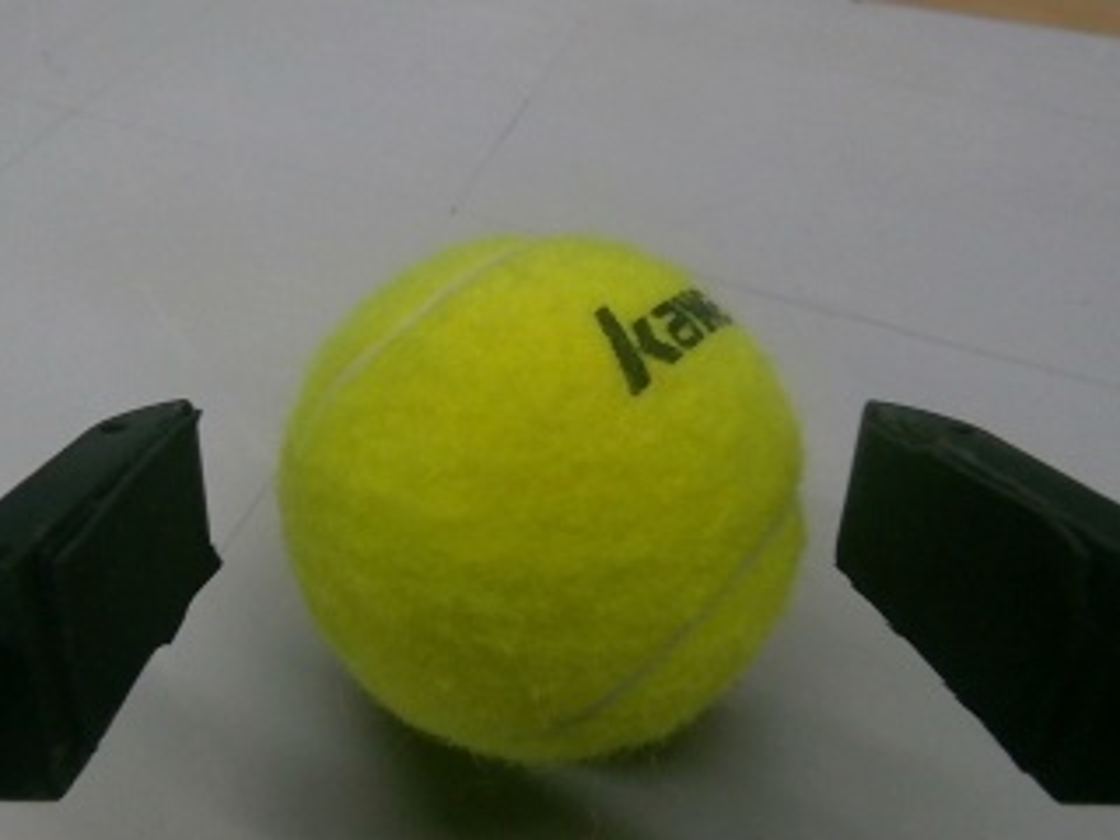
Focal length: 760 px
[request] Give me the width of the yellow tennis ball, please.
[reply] 2.2 in
